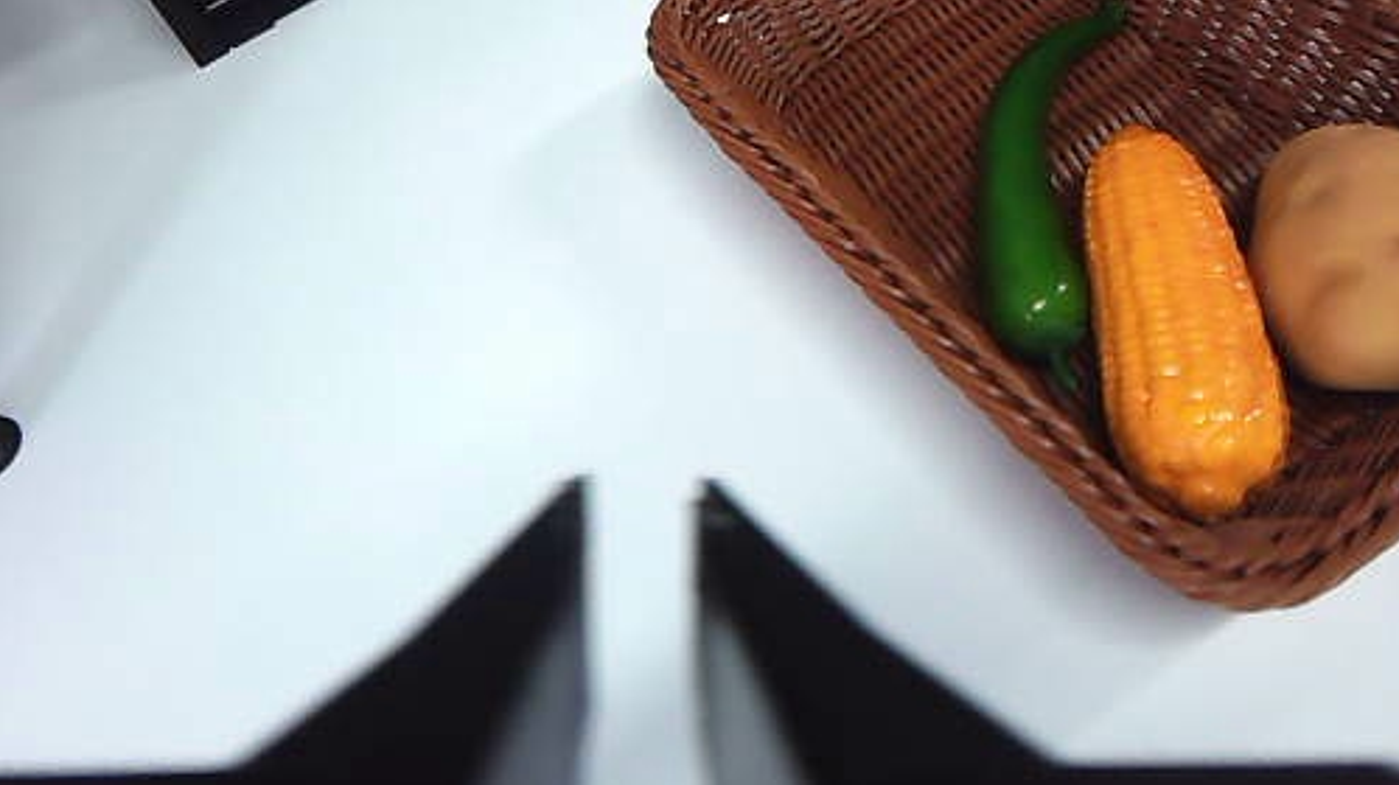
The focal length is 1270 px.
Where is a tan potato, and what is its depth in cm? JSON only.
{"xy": [1372, 253], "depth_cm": 36.1}
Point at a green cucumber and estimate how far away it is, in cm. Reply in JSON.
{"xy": [1016, 194], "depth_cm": 42.7}
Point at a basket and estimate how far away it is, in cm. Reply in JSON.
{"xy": [929, 15], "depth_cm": 51.7}
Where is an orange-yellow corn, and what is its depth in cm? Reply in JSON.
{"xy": [1181, 318], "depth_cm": 37.3}
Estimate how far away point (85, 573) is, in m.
0.476
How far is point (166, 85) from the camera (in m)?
0.611
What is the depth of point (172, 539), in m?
0.476
